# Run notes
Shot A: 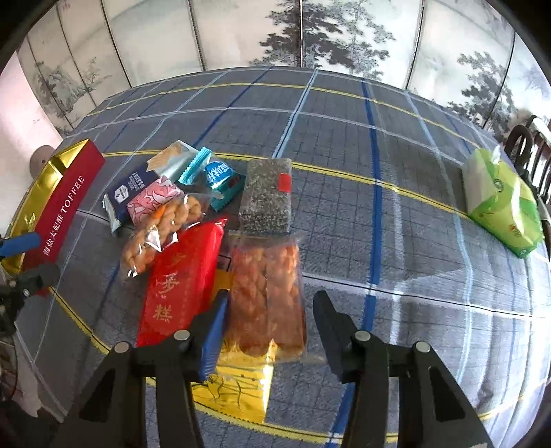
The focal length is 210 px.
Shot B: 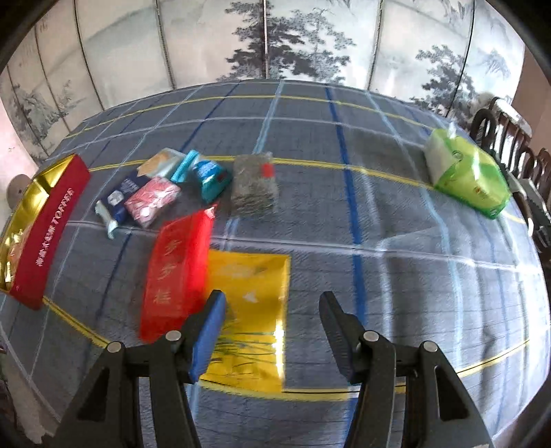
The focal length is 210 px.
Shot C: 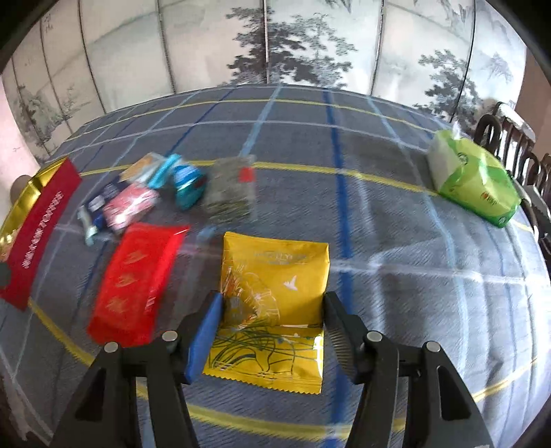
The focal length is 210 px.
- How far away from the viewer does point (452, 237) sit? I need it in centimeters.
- Roughly 15.0 centimetres from the viewpoint.
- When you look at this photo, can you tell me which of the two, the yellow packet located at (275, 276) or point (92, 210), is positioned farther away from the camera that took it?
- Point (92, 210), by depth.
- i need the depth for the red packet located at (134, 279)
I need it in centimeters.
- It's 12.2 centimetres away.
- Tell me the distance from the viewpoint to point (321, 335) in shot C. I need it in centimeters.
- Approximately 10.1 centimetres.
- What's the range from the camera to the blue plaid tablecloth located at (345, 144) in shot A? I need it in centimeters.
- It's about 21.3 centimetres away.
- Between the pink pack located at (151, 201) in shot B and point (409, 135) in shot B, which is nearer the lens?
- That's the pink pack located at (151, 201) in shot B.
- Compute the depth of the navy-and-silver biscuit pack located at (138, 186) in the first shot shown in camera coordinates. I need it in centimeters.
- 17.9 centimetres from the camera.
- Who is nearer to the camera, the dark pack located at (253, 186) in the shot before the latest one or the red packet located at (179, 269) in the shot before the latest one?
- The closer one is the red packet.
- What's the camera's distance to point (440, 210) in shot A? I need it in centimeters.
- 16.6 centimetres, roughly.
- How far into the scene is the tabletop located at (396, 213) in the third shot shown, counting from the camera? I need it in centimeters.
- Its depth is about 16.8 centimetres.
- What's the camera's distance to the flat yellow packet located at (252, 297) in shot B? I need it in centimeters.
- 12.9 centimetres from the camera.
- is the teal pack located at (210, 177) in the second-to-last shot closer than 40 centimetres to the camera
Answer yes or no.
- yes
